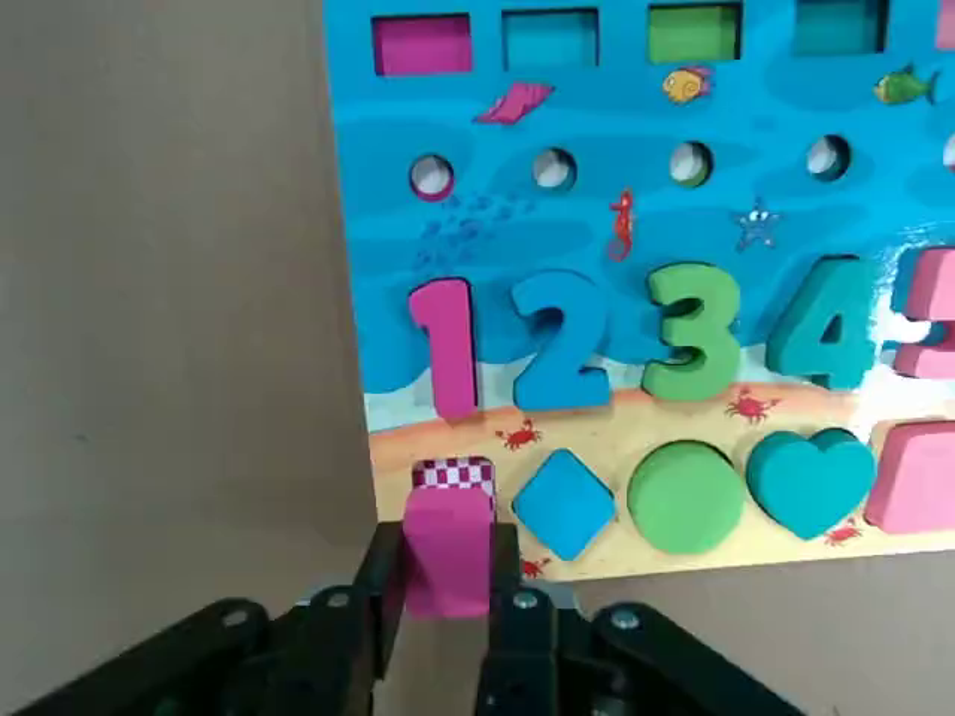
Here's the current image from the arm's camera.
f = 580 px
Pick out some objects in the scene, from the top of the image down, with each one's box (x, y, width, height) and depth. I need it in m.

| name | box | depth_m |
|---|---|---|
| blue puzzle board | [322, 0, 633, 515] | 0.154 |
| pink square block | [373, 15, 99, 61] | 0.148 |
| teal number four | [765, 258, 112, 133] | 0.170 |
| green number three | [643, 263, 99, 138] | 0.163 |
| blue number two | [512, 270, 98, 140] | 0.166 |
| pink number one | [409, 279, 69, 142] | 0.159 |
| teal heart block | [746, 428, 130, 112] | 0.177 |
| green circle block | [628, 442, 117, 113] | 0.176 |
| blue diamond block | [512, 449, 103, 112] | 0.175 |

